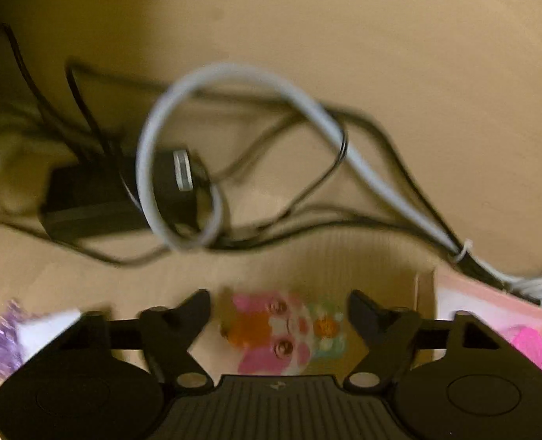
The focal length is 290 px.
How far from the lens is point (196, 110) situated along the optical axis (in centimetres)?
18.0

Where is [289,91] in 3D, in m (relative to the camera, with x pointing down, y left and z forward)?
(-0.069, -0.009, 0.147)

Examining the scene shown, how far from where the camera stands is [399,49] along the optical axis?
0.12 meters

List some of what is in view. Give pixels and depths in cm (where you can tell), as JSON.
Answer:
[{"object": "power brick", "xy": [94, 200], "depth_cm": 16.5}, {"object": "pink strainer", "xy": [526, 343]}]

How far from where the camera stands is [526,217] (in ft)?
0.55

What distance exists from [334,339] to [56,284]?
0.18 meters

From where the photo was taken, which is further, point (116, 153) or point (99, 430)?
point (116, 153)

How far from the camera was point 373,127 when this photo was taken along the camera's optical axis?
0.527 ft

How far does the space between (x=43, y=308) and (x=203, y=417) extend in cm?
17.0

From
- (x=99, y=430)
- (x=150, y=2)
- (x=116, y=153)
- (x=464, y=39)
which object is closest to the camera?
(x=99, y=430)

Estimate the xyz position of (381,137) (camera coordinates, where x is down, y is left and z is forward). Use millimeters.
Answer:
(-50, -66, 164)

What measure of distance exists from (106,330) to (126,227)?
11.0cm

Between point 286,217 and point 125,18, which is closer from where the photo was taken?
point 125,18

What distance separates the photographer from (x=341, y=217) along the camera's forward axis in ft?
0.75

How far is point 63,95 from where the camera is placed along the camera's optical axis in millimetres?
185

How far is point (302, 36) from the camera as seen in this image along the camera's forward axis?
0.13 m

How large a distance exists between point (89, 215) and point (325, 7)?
17.9 cm

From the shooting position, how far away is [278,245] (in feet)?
0.69
